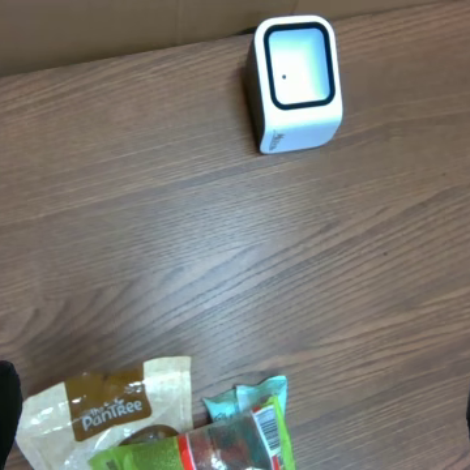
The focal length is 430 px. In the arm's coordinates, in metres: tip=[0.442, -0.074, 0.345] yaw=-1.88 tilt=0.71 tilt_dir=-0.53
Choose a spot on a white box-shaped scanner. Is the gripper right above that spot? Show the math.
White box-shaped scanner: pixel (295, 80)
Where the gripper would land: (172, 347)
Offset right in the picture ≈ 0.110 m
Offset up in the picture ≈ 0.272 m
Picture right, in the arm's axes = (cos(yaw), sin(yaw)) = (cos(-1.88), sin(-1.88)) = (-0.304, -0.953)
Picture up, in the arm's axes = (-sin(yaw), cos(yaw)) = (0.953, -0.304)
Move = offset right × picture right + offset up × picture up = 0.110 × (-0.304, -0.953) + 0.272 × (0.953, -0.304) = (0.226, -0.188) m
Goal = tip + move = (0.442, -0.074) + (0.226, -0.188) = (0.668, -0.262) m
Length of the move = √(0.226² + (-0.188)²) = 0.294 m
Lined up (within 0.02 m)? 0.294 ≥ 0.02, so no
